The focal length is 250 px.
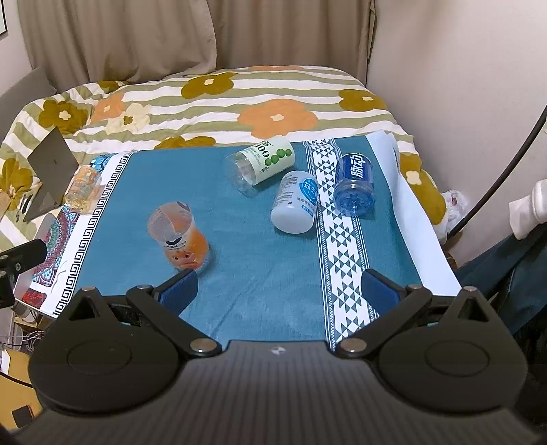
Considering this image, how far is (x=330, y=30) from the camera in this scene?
118.4cm

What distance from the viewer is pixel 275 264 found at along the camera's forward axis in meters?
0.345

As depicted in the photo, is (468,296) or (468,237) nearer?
(468,296)

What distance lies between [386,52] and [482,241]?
999 mm

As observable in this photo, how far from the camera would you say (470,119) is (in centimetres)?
60.8

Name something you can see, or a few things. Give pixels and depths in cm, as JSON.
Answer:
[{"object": "orange cup", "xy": [178, 236], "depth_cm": 27.0}, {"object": "tabletop", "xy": [260, 288], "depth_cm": 32.3}]

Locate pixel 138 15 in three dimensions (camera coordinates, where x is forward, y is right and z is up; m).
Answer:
(0.931, -0.767, 1.087)

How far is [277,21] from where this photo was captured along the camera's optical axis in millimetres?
1132

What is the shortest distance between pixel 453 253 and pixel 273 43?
1398 mm

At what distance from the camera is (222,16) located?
1.080 meters

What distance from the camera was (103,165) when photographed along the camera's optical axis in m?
0.487

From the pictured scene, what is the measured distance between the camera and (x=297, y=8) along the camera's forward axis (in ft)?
3.517

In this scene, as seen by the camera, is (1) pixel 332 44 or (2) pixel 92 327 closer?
(2) pixel 92 327

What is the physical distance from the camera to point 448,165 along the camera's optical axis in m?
0.768

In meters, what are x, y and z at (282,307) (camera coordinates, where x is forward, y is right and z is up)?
(0.306, 0.007, -0.119)

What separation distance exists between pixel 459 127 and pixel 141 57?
164.6cm

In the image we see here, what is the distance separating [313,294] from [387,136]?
1.221 ft

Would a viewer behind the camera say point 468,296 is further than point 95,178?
No
